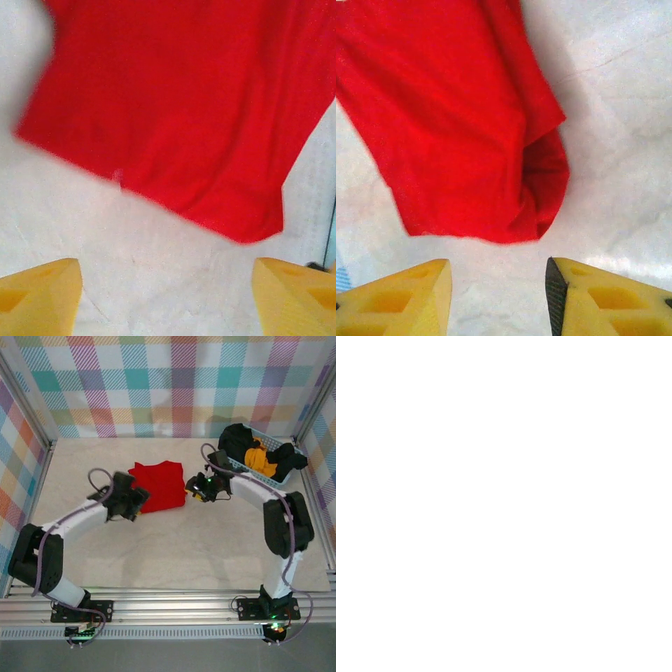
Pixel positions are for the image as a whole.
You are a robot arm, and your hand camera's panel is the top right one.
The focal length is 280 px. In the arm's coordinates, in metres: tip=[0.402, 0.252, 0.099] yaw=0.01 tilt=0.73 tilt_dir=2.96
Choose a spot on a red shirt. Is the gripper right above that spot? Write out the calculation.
Red shirt: at (449, 132)
Spot straight below the gripper: (599, 192)
Gap right in the image ≈ -0.092 m
Gap up in the image ≈ 0.027 m
Image right, in the arm's axes = (cos(yaw), sin(yaw)) = (cos(0.01), sin(0.01)) = (1.000, 0.010)
Image up, in the arm's axes = (-sin(yaw), cos(yaw)) = (-0.010, 1.000)
Move = gap right × image right + gap up × image up = -0.092 × (1.000, 0.010) + 0.027 × (-0.010, 1.000) = (-0.092, 0.026) m
Target = tip + move = (0.402, 0.252) + (-0.092, 0.026) = (0.310, 0.278) m
Distance to move = √((-0.092)² + 0.026²) = 0.096 m
Lined up (within 0.02 m)? 0.096 ≥ 0.02, so no
